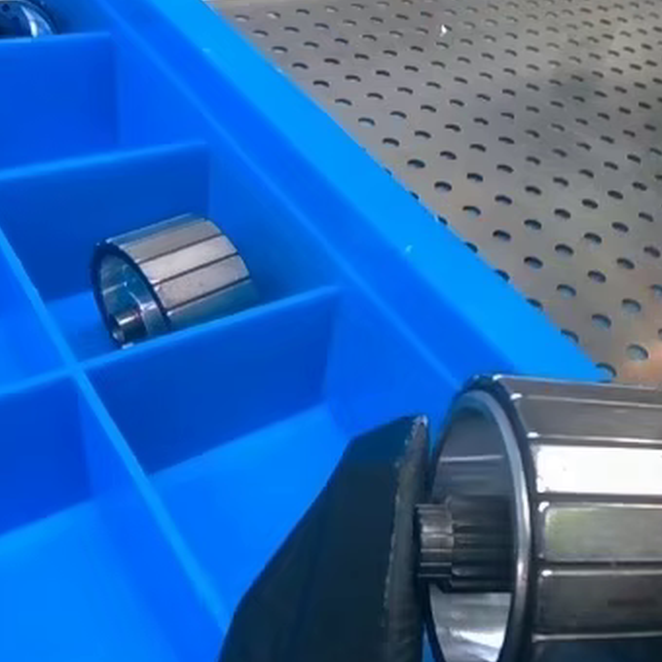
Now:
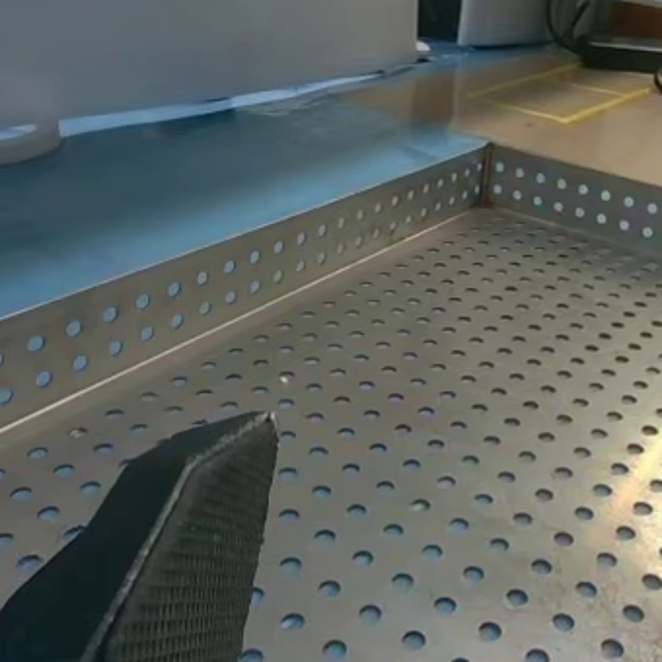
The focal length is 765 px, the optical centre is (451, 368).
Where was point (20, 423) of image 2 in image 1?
out of view
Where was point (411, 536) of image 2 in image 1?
[517, 150]
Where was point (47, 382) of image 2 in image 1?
out of view
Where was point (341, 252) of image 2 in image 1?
out of view
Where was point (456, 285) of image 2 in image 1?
[609, 13]
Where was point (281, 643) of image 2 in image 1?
[403, 174]
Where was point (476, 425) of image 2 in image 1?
[592, 105]
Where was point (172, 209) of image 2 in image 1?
out of view
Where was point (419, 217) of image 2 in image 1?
out of view
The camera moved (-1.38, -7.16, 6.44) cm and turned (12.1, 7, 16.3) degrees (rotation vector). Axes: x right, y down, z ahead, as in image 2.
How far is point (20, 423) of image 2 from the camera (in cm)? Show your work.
Match in image 1: out of view, so can't triangulate
Depth by eye ≈ 26.6 cm
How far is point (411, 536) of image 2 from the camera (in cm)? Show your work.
Match in image 1: (517, 150)
Lens distortion: small
Corrected for the turn = (517, 150) rotated by (-12.1, -7, -16.3) degrees = (384, 319)
Disparity in y = 319 - 536 = -217 px
Pixels from centre = 319 - 368 = -49 px
Depth = (focal length * move down - pixels from centre * move ahead) / disparity = (765 * (-7.16) - (-49) * 6.44) / (-217) = (-5477.4 - (-315.56)) / (-217) = -5161.84 / (-217) = 23.8 cm
